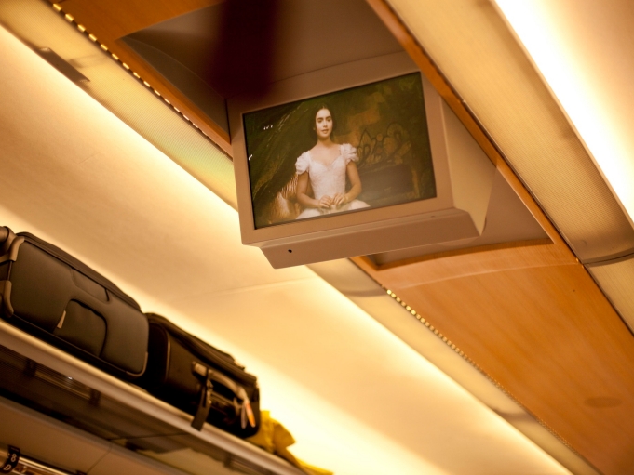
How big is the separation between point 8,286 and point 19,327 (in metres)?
0.12

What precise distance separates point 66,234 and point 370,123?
5.55ft

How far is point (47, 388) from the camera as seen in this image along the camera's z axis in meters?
2.35

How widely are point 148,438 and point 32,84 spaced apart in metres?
1.50

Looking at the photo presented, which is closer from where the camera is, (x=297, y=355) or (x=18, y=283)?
(x=18, y=283)

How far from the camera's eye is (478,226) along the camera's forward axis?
70.7 inches

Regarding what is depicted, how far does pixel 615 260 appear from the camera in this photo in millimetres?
2615

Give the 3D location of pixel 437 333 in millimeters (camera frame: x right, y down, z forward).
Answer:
(593, 474, 3444)

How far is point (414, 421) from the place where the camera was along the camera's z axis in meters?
4.86

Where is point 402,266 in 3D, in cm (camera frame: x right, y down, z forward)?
(34, 11, 276)

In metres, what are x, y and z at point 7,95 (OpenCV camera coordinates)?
(-0.96, -0.44, 2.15)

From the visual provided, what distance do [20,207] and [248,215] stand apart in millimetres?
1349

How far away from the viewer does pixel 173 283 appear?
326cm

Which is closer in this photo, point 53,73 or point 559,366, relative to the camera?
point 53,73

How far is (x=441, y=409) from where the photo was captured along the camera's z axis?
15.1 feet

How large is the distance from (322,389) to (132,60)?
2990 mm

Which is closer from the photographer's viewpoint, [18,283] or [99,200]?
[18,283]

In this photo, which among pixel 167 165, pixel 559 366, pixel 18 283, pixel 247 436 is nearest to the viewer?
pixel 18 283

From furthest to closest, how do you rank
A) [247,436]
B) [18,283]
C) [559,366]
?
[559,366] > [247,436] > [18,283]

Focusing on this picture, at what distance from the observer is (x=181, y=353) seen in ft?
8.92

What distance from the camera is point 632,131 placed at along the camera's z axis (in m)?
2.30

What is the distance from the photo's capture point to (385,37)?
5.83 ft

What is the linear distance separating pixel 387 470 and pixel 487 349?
259 cm
